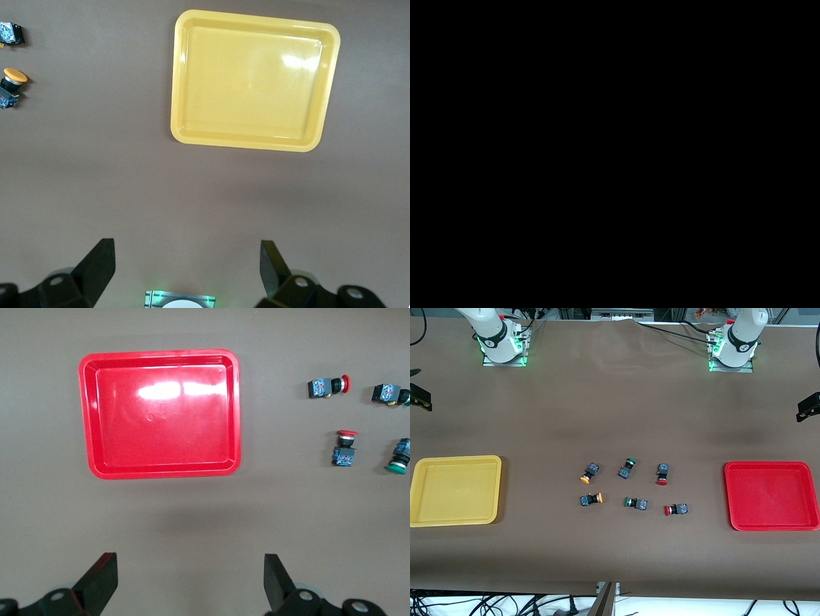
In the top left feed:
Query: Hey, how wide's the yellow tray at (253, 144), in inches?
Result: Approx. 13.1 inches.
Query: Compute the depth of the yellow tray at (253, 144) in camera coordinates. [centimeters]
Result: Approx. 55.4 centimeters.
